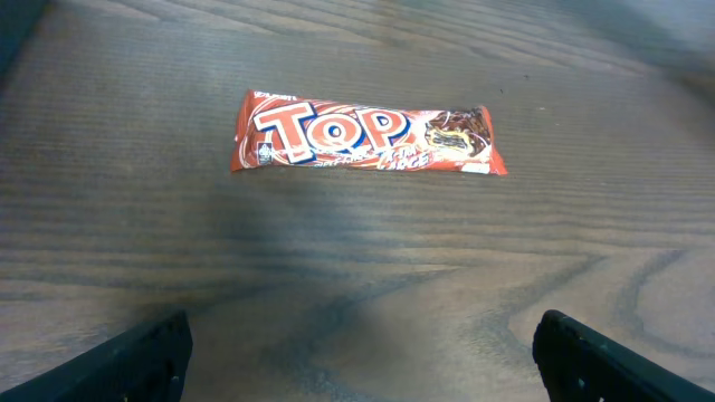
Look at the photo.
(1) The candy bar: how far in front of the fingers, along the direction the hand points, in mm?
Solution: 141
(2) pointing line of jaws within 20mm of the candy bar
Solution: yes
